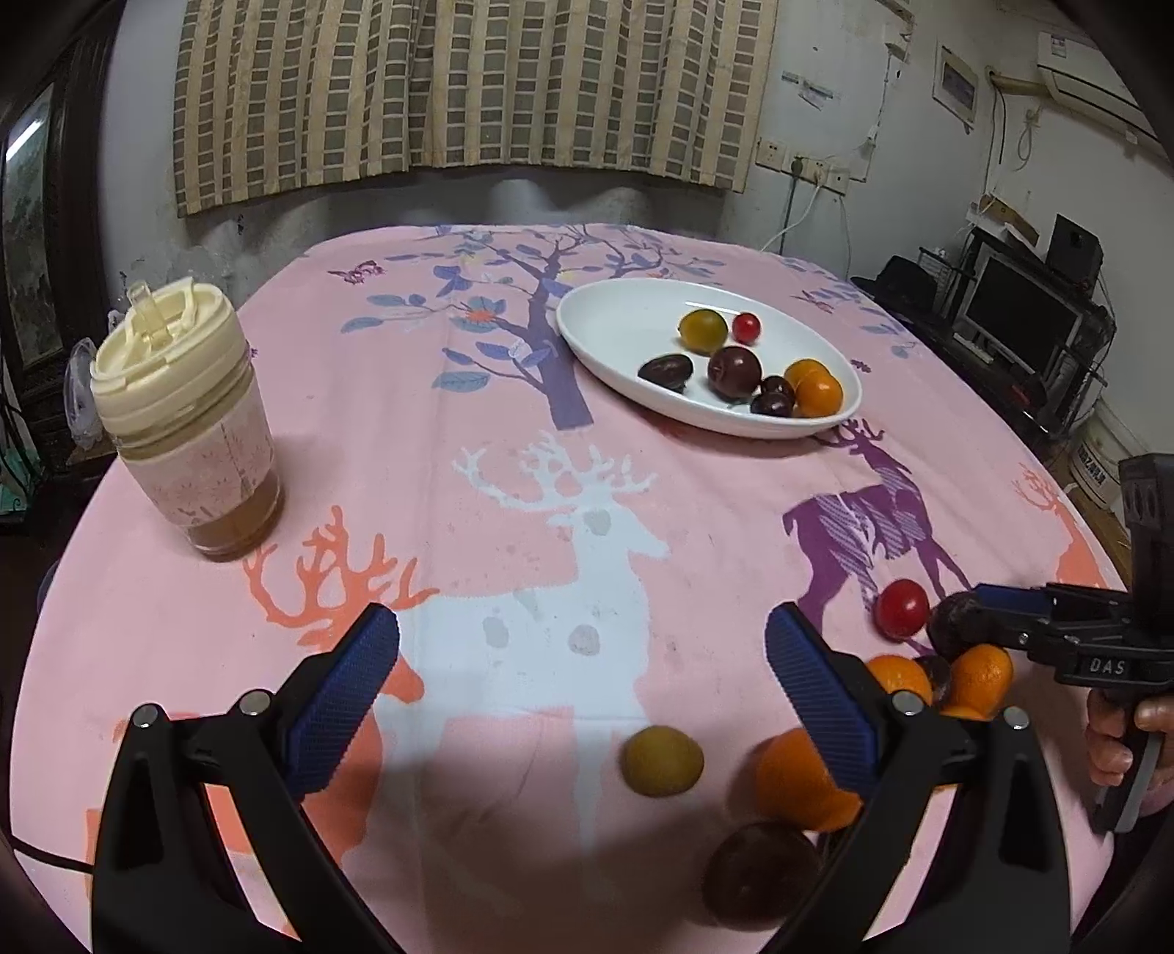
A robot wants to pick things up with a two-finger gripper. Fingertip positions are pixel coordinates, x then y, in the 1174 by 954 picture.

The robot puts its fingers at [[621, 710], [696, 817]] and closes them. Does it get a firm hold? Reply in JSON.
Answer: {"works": true}

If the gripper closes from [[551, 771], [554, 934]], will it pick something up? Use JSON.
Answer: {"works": false, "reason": "misses"}

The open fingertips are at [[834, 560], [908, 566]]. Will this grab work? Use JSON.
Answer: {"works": false, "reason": "misses"}

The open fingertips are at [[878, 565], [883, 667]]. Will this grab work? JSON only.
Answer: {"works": true}

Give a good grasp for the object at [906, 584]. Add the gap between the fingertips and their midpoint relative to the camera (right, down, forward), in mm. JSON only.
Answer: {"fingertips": [[867, 579], [922, 653]], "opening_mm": 53, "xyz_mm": [163, 69, 186]}

